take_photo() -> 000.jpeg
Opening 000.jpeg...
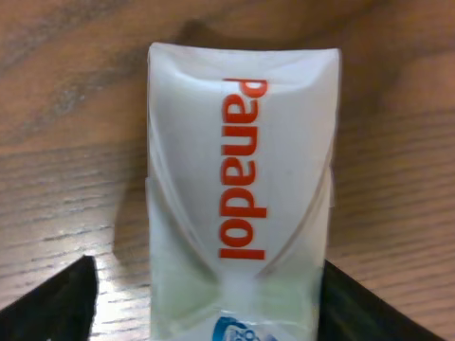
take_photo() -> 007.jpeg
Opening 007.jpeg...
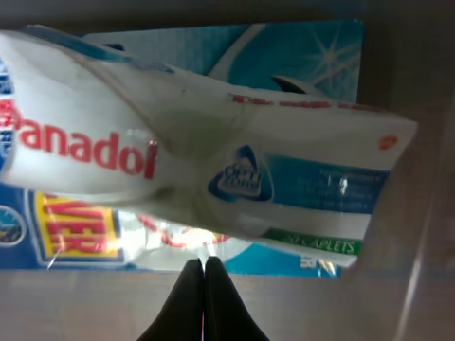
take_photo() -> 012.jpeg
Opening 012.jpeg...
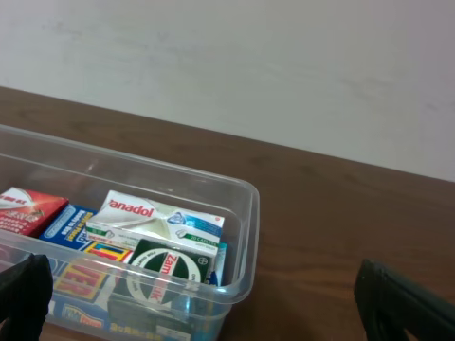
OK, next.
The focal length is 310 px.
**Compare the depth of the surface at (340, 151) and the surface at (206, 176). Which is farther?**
surface at (340, 151)

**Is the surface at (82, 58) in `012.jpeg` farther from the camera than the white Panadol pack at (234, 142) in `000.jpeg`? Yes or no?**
yes

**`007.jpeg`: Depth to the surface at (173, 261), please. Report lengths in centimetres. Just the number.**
14.0

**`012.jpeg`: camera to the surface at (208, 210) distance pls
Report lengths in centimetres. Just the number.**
31.2

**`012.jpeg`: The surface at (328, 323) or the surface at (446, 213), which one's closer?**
surface at (328, 323)

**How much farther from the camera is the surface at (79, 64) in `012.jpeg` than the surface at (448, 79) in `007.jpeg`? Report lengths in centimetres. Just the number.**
45.6

